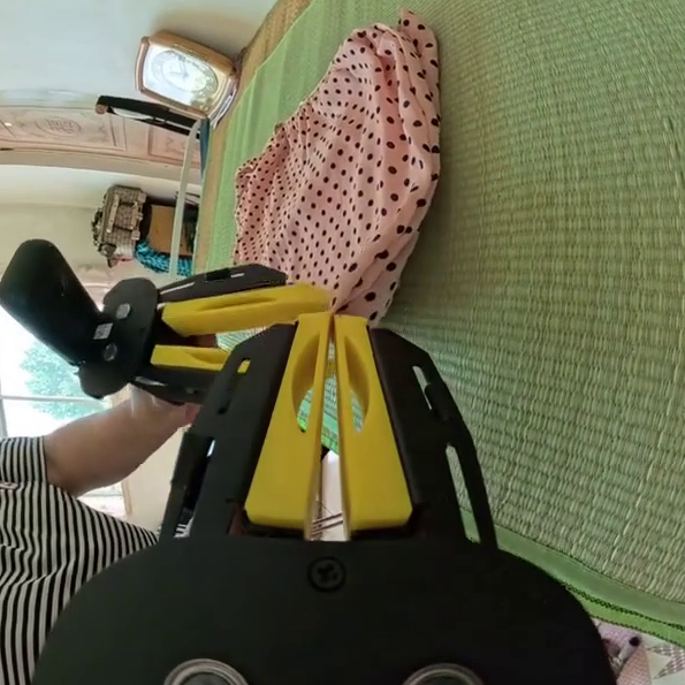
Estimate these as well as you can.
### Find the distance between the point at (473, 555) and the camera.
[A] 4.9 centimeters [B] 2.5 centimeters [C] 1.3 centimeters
[A]

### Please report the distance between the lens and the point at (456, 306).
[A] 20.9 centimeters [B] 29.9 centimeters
[A]

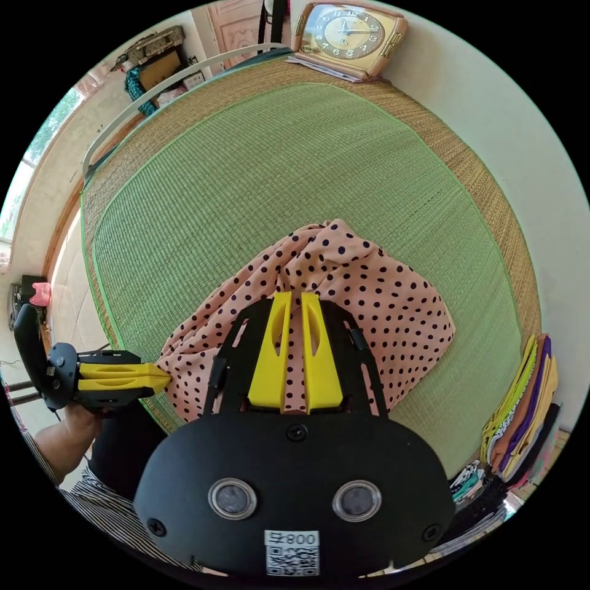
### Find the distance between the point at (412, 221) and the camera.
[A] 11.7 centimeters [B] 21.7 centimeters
[B]

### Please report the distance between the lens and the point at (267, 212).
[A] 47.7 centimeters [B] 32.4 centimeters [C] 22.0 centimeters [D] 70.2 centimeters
[C]

